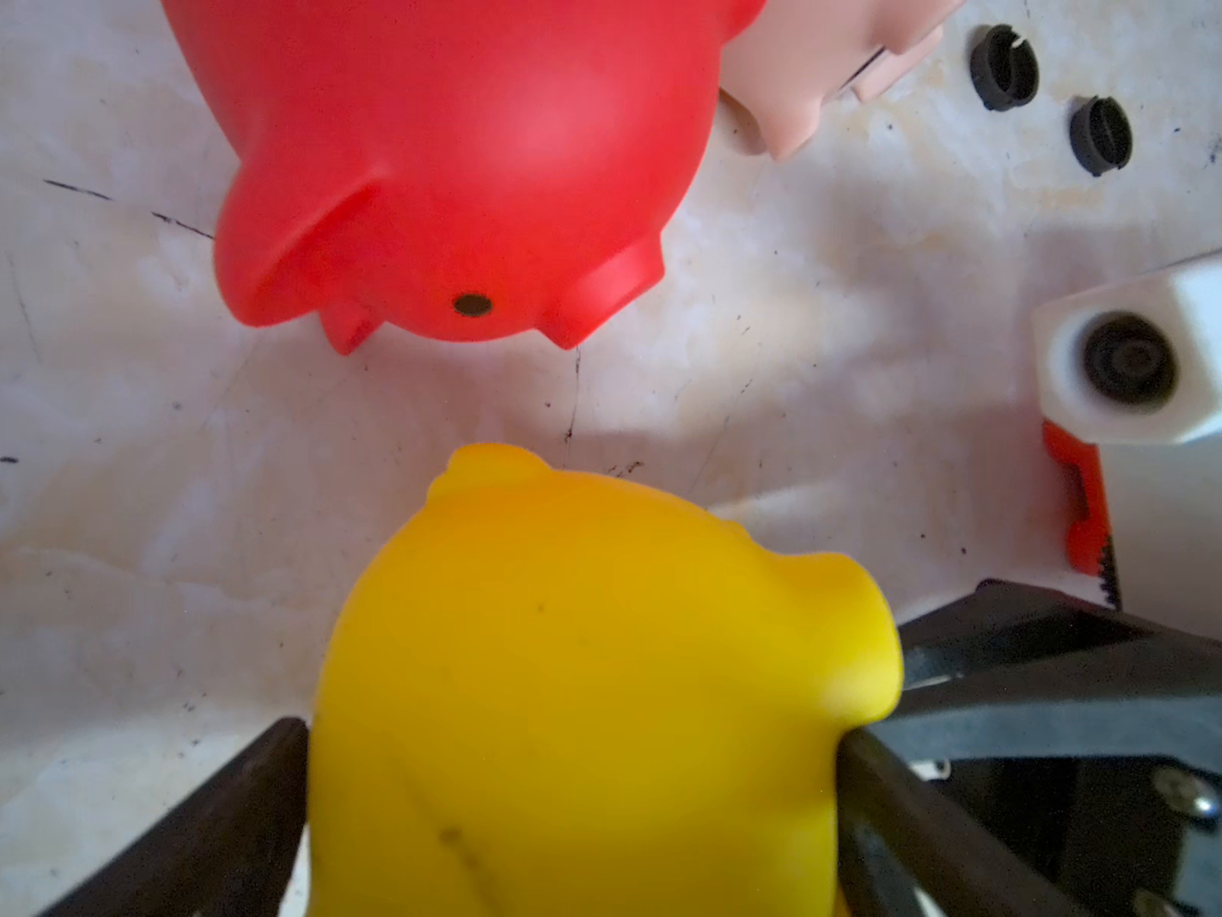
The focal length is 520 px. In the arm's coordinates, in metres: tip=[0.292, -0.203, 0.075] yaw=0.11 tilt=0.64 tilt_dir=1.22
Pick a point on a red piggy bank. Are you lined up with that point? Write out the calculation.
Red piggy bank: pixel (468, 144)
Spot straight below the gripper: (558, 745)
Offset right in the picture ~ -0.022 m
Offset up in the picture ~ 0.091 m
Picture right, in the arm's axes = (cos(yaw), sin(yaw)) = (cos(0.11), sin(0.11)) = (0.994, 0.110)
Picture up, in the arm's axes = (-sin(yaw), cos(yaw)) = (-0.110, 0.994)
Move = offset right * picture right + offset up * picture up = -0.022 * (0.994, 0.110) + 0.091 * (-0.110, 0.994) = (-0.032, 0.088) m
New position = tip + move = (0.292, -0.203) + (-0.032, 0.088) = (0.260, -0.115) m
Distance to move = sqrt((-0.032)**2 + 0.088**2) = 0.094 m
Lined up (within 0.02 m)? 0.094 >= 0.02, so no
